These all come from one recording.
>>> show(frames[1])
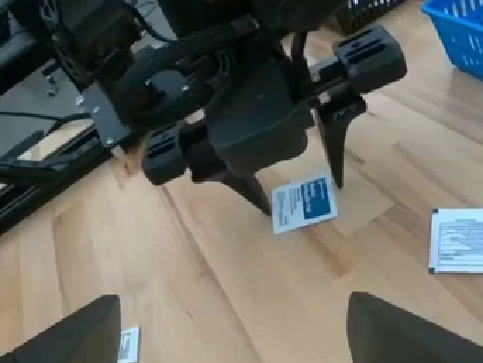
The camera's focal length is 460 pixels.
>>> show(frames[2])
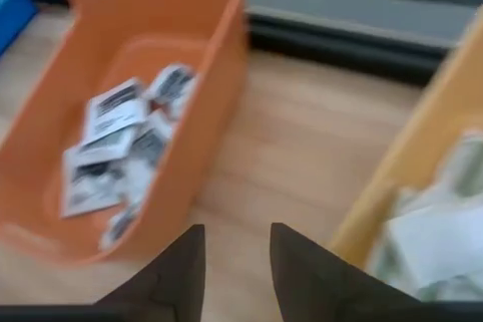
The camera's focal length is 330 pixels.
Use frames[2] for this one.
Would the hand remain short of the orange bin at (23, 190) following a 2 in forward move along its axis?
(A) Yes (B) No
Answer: (A) Yes
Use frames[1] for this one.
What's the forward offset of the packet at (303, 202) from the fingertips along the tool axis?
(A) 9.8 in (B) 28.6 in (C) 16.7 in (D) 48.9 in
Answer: (A) 9.8 in
